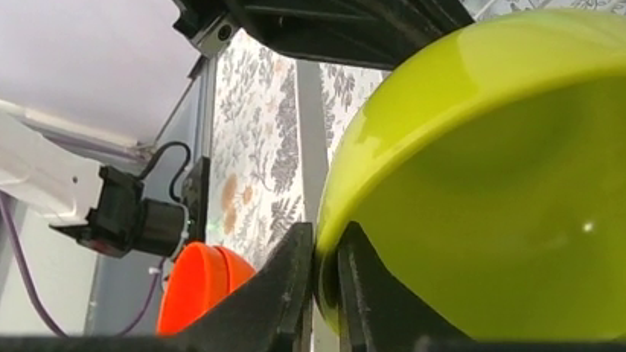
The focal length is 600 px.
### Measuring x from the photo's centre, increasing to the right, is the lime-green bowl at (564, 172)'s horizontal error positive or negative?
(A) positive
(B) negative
(A)

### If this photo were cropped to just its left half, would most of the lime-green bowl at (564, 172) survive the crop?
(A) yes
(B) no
(B)

